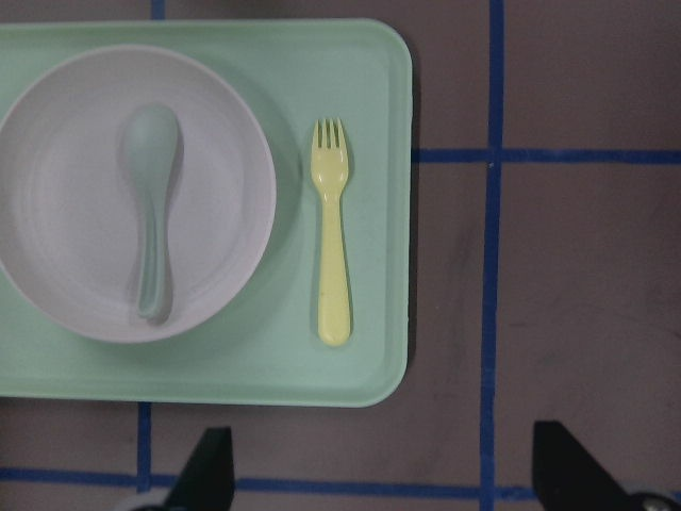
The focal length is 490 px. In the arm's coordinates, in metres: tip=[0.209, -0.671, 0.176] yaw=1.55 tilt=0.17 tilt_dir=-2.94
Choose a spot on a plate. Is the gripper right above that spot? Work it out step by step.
Plate: at (69, 215)
Spot straight below the gripper: (373, 357)
Error right in the picture ≈ -0.211 m
Error up in the picture ≈ 0.103 m
Picture right, in the arm's axes = (cos(yaw), sin(yaw)) = (cos(1.55), sin(1.55)) = (0.021, 1.000)
Picture up, in the arm's axes = (-sin(yaw), cos(yaw)) = (-1.000, 0.021)
Move = error right × picture right + error up × picture up = -0.211 × (0.021, 1.000) + 0.103 × (-1.000, 0.021) = (-0.107, -0.209) m
Goal = tip + move = (0.209, -0.671) + (-0.107, -0.209) = (0.102, -0.880) m
Distance to move = √((-0.107)² + (-0.209)²) = 0.235 m
Lined up (within 0.02 m)? 0.235 ≥ 0.02, so no
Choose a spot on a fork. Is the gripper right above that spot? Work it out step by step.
Fork: at (330, 169)
Spot straight below the gripper: (373, 357)
Error right in the picture ≈ -0.027 m
Error up in the picture ≈ 0.128 m
Picture right, in the arm's axes = (cos(yaw), sin(yaw)) = (cos(1.55), sin(1.55)) = (0.021, 1.000)
Picture up, in the arm's axes = (-sin(yaw), cos(yaw)) = (-1.000, 0.021)
Move = error right × picture right + error up × picture up = -0.027 × (0.021, 1.000) + 0.128 × (-1.000, 0.021) = (-0.129, -0.024) m
Goal = tip + move = (0.209, -0.671) + (-0.129, -0.024) = (0.080, -0.695) m
Distance to move = √((-0.129)² + (-0.024)²) = 0.131 m
Lined up (within 0.02 m)? 0.131 ≥ 0.02, so no
